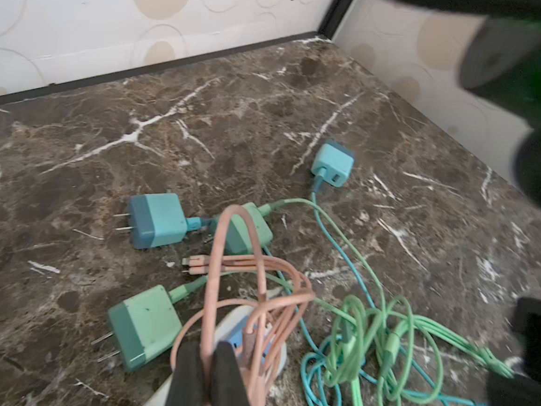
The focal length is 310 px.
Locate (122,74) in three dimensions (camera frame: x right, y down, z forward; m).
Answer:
(-0.204, -0.166, 0.392)

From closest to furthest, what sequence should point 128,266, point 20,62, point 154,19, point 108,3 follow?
point 128,266, point 20,62, point 108,3, point 154,19

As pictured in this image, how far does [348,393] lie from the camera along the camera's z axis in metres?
0.284

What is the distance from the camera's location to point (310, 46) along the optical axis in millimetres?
621

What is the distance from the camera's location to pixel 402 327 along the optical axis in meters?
0.326

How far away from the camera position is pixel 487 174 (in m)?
0.579

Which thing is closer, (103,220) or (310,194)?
(103,220)

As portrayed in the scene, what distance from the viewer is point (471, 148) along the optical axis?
668 mm

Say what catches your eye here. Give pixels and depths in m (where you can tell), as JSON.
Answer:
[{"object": "pink cable", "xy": [214, 270]}, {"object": "green charger", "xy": [144, 327], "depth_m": 0.215}, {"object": "teal charger", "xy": [156, 221], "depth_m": 0.259}]

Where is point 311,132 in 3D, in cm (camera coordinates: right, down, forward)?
(5.4, -9.6, 46.7)

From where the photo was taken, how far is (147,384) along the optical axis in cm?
22.1

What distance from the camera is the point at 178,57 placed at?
476 millimetres

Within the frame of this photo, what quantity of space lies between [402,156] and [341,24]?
0.358m

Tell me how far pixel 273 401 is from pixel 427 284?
0.222 m

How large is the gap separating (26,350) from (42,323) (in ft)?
0.060

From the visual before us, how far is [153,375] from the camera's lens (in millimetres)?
226

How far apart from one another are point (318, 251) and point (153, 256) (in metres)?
0.173

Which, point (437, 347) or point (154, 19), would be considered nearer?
point (437, 347)
